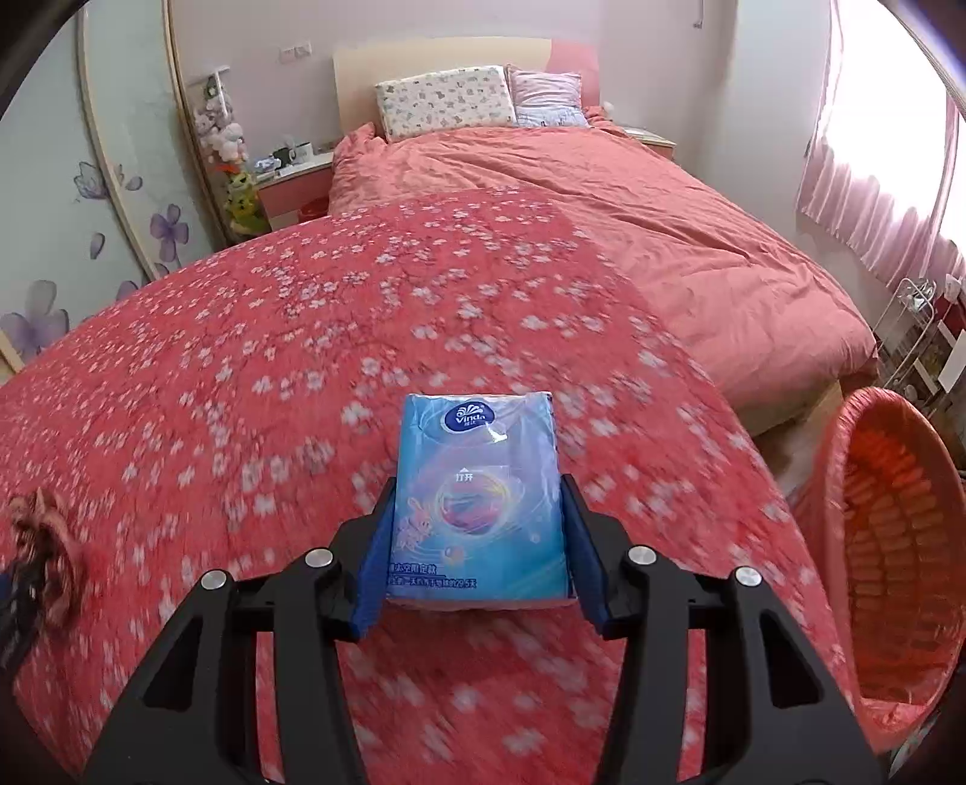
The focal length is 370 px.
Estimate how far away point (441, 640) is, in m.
0.100
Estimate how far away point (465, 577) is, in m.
0.088
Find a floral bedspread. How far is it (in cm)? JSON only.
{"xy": [241, 362], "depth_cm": 18.3}
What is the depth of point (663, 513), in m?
0.126
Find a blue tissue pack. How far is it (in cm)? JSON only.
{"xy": [476, 483], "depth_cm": 10.1}
